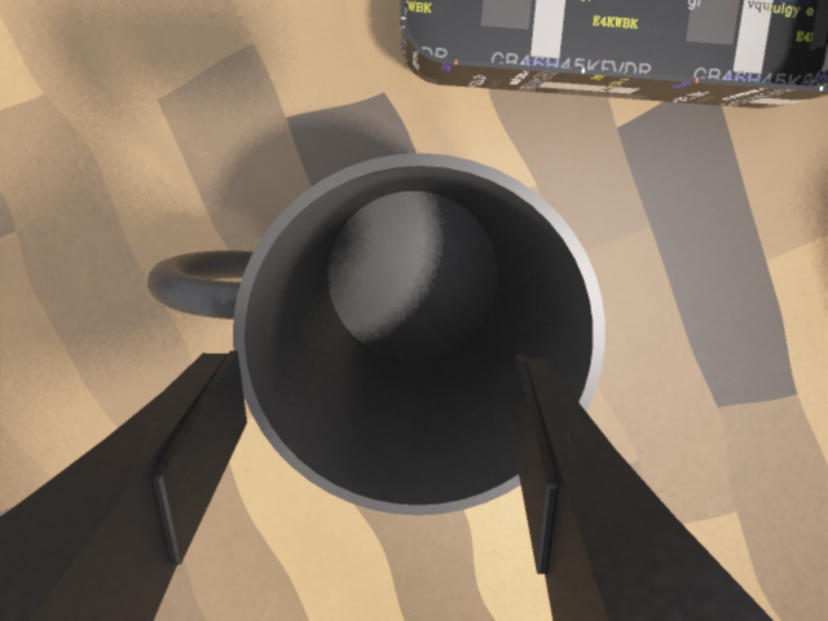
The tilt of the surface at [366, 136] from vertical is 90°.
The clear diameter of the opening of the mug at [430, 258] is 3 inches.
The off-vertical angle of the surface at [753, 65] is 90°.
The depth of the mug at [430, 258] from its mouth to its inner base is 4 inches.
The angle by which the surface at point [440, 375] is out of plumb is 5°.
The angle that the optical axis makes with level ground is 79°.
